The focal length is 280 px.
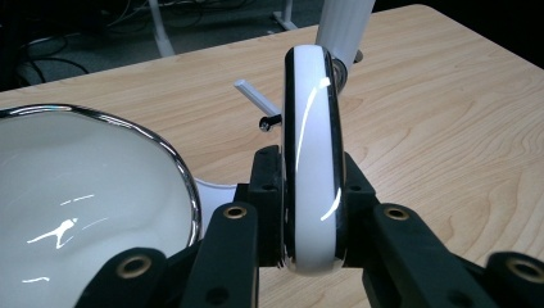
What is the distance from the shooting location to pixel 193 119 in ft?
0.971

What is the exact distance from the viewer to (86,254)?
185mm

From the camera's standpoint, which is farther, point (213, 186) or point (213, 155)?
point (213, 155)

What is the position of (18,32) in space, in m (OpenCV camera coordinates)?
(-1.235, -0.592, 1.350)

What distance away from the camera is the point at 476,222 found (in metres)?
0.242

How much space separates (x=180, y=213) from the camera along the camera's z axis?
18.0 centimetres

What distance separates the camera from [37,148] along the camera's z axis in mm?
156

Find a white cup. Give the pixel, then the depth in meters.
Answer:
(82, 212), 0.180 meters

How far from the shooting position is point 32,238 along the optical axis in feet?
0.538

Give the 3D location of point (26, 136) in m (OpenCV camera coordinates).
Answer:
(-0.130, -0.009, 0.146)

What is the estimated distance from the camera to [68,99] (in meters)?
0.301

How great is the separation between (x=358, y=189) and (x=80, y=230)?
0.611 feet

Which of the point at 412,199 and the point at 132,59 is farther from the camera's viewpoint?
the point at 132,59

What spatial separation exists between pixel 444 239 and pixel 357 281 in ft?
0.286

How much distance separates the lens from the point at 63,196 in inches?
6.76

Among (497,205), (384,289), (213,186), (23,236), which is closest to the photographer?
(384,289)

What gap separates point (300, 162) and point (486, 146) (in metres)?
0.317

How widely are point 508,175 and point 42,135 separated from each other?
0.385 meters
